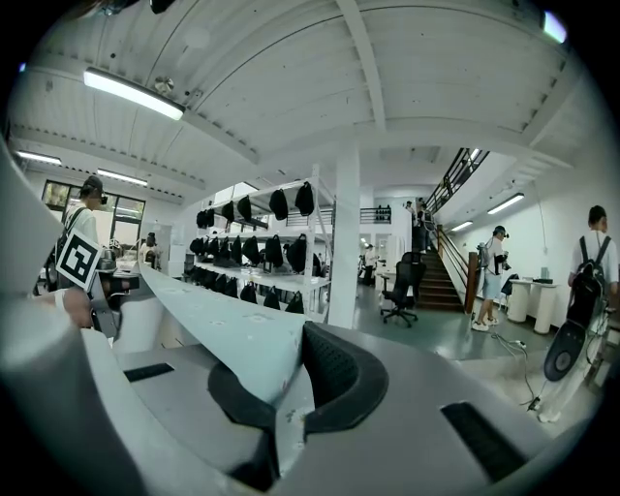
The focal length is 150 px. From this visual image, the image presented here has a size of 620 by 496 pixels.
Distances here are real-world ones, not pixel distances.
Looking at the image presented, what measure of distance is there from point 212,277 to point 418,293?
287.0 cm

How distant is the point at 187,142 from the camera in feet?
5.24

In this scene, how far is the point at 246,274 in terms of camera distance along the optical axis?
1.37 meters

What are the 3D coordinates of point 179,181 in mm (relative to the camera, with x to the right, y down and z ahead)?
(-2811, -1499, 2445)

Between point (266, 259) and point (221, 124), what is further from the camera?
point (221, 124)

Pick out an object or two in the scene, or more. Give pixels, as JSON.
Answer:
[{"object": "cloth", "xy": [243, 340]}]

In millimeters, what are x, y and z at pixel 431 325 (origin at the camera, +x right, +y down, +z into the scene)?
(1895, 1169, 1712)

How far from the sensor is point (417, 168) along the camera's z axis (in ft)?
15.22

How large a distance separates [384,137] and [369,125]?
0.24 metres

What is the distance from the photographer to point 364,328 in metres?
1.84

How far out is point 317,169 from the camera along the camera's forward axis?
1.07 metres

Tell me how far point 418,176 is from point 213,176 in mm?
6937

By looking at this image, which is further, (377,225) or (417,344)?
(377,225)

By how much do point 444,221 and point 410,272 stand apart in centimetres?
335.1

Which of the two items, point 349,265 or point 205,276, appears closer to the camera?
point 349,265

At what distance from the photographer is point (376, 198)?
259.73 inches

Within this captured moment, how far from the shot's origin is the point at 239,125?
1.46m

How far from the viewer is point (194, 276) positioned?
176.6 centimetres
